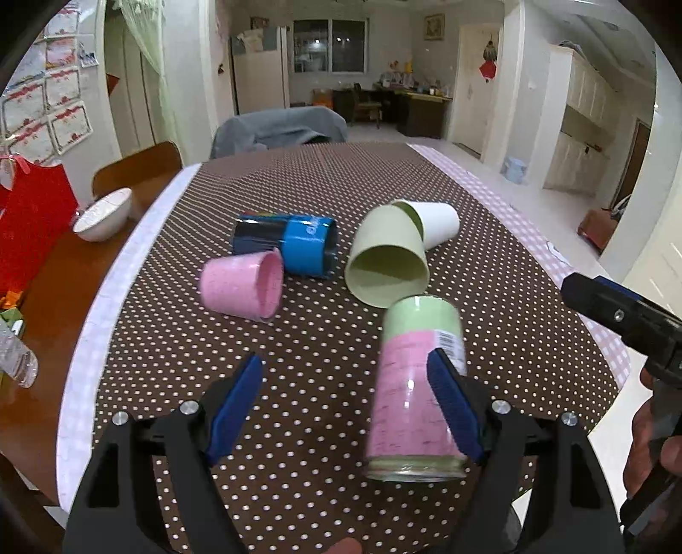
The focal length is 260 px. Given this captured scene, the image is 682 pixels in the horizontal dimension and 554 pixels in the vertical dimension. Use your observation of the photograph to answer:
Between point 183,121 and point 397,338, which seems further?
point 183,121

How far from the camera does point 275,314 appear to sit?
0.257 meters

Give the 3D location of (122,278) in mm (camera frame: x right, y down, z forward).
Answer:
(-328, -9, 290)

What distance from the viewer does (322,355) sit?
22.6cm

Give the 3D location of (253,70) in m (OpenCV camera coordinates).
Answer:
(-1.208, -2.932, 2.541)

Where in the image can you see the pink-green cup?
(420, 384)

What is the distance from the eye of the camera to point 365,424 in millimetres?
183

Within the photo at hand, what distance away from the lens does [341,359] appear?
0.736 feet

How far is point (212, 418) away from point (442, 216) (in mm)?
311

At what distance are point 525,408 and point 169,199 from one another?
26.73 inches

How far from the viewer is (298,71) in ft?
11.598

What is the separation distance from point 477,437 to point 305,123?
3.320 feet

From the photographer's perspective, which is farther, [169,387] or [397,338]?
[169,387]

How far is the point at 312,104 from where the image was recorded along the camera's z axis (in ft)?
12.987

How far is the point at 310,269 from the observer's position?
0.866 feet

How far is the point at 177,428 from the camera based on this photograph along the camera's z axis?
61mm

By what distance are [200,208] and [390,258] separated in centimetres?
35.8

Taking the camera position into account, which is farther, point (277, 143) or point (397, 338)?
point (277, 143)
